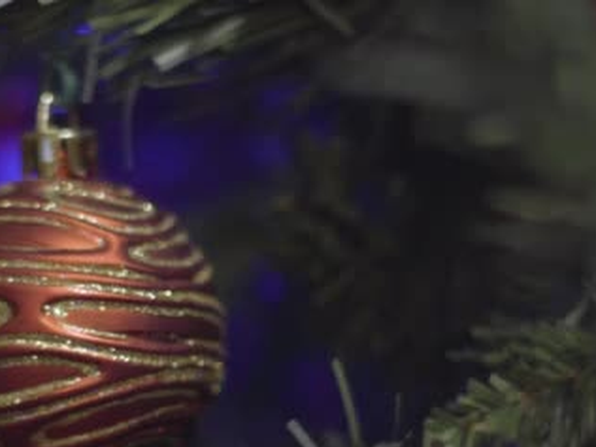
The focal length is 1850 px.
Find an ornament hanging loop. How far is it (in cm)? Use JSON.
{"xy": [59, 146], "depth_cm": 35.2}
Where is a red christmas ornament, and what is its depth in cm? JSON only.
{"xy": [59, 329], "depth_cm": 31.9}
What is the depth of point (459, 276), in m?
0.389
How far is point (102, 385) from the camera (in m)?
0.320
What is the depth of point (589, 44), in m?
0.238
